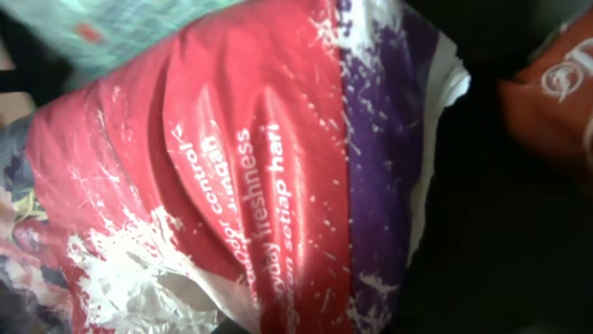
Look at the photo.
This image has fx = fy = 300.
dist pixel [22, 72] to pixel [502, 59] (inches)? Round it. 7
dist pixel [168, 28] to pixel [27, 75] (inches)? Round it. 3
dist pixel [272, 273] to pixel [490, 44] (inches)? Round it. 3
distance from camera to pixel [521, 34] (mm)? 77
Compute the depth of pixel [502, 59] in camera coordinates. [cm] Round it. 8
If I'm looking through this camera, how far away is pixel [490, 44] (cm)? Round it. 8
